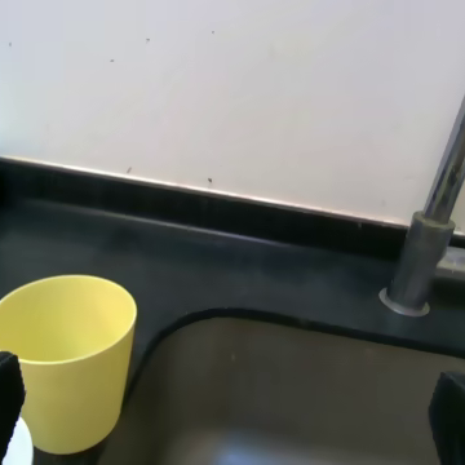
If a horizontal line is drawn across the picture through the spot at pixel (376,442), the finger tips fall above it.
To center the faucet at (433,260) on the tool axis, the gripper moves 17.9 centimetres right and 12.0 centimetres down.
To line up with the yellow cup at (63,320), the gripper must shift left.
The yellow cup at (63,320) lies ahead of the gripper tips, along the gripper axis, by 13.7 centimetres.
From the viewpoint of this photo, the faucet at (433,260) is 37.6 centimetres away.
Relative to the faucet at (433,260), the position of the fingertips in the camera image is lower.
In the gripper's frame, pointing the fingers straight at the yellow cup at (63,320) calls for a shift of 10.5 centimetres left and 9.6 centimetres down.
